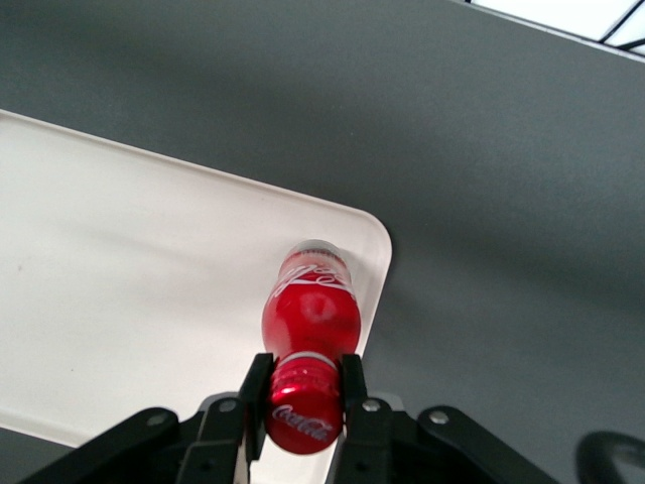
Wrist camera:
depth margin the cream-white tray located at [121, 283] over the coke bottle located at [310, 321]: 17 cm
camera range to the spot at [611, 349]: 34 cm
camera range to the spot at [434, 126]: 33 cm
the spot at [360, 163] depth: 33 cm
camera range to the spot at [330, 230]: 33 cm
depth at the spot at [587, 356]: 34 cm
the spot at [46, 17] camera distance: 32 cm
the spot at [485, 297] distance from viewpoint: 33 cm
